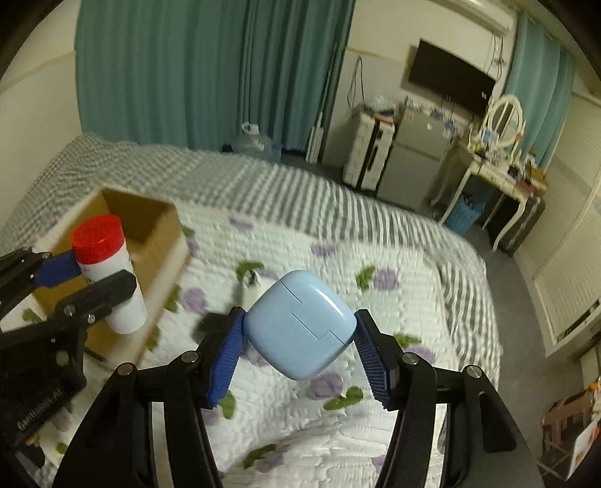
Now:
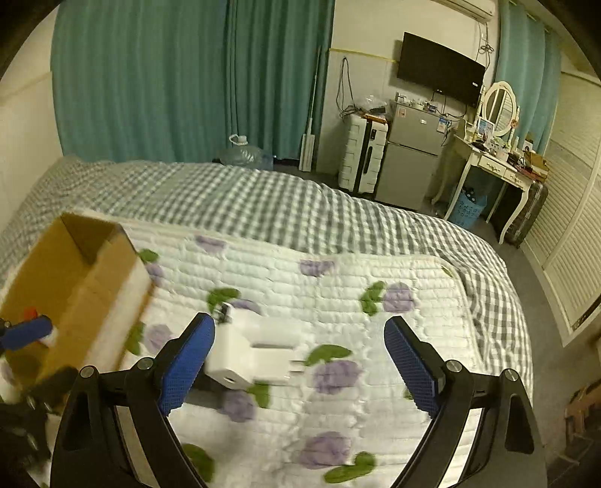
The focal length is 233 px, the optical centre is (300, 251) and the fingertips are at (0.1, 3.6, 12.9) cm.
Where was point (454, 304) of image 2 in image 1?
[430, 289]
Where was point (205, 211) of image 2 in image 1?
[234, 198]
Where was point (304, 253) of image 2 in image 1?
[315, 238]
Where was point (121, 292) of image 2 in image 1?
[168, 258]
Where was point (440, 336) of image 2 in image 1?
[416, 311]
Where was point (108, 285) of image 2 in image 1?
[161, 252]
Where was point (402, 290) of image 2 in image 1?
[389, 274]
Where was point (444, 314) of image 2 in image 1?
[421, 295]
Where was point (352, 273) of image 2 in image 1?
[351, 257]
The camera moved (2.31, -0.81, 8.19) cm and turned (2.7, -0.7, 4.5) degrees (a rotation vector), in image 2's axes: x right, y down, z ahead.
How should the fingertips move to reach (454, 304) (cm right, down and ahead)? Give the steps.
Match in image 1: (430, 289)
Lens distortion: too large to triangulate
Depth by eye ≈ 24.3 cm
Right of the camera ≈ 19.6 cm
Down from the camera ≈ 6.7 cm
Offset = (right, down, depth) - fingertips = (19.6, 6.7, 24.3) - (0.1, 3.6, 12.9) = (19.5, 3.1, 11.4) cm
Between the fingers? no
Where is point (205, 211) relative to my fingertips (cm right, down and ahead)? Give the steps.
Match in image 1: (234, 198)
Lens distortion: too large to triangulate
Depth by eye ≈ 32.9 cm
Right of the camera ≈ -14.5 cm
Down from the camera ≈ -6.2 cm
Offset = (right, down, depth) - fingertips = (-14.5, -6.2, 32.9) - (0.1, 3.6, 12.9) = (-14.6, -9.8, 20.0) cm
Between the fingers? no
